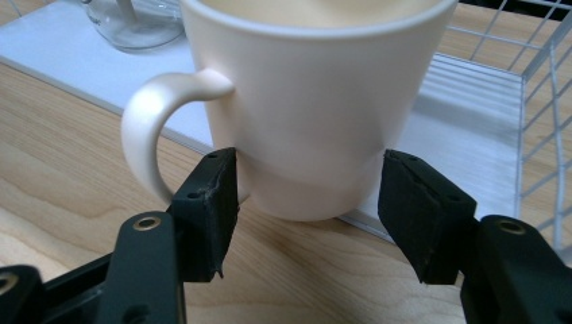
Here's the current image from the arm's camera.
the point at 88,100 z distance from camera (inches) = 8.3
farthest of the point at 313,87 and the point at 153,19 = point at 153,19
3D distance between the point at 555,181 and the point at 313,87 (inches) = 7.0
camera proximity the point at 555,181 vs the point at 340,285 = point at 340,285
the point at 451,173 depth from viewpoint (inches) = 5.9
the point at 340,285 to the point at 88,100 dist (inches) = 8.3
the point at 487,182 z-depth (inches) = 5.8
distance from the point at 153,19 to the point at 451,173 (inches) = 8.3
